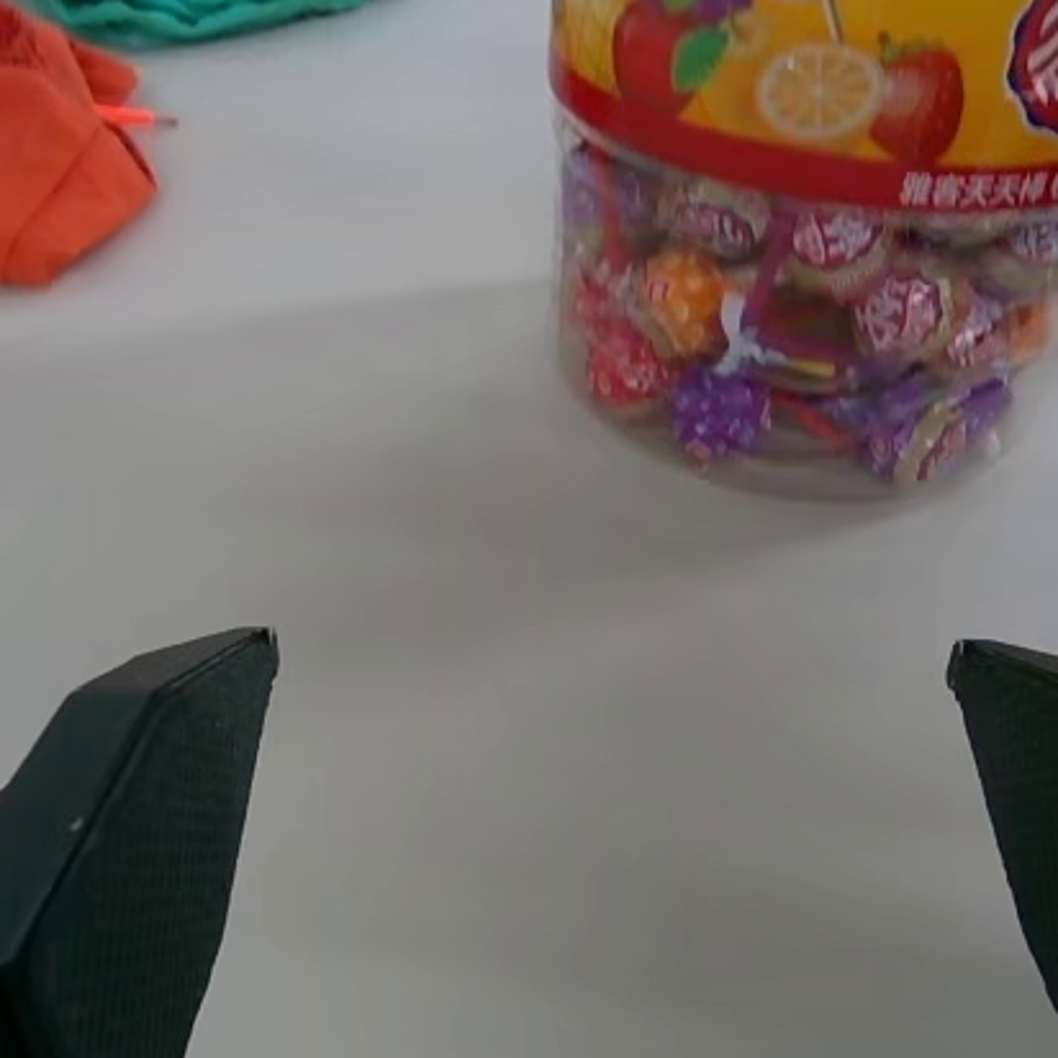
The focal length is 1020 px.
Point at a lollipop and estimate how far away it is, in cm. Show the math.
Location: (725, 409)
Opposite edges: (674, 414), (769, 414)
Span in the image = 769 - 674 = 95 px
True span ~ 2.2 cm
Distance from the camera = focal length * true span / span in the image = 1020 * 2.2 / 95 = 23.6 cm
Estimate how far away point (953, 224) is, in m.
0.194
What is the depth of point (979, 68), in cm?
17.3
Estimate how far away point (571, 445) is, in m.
0.262
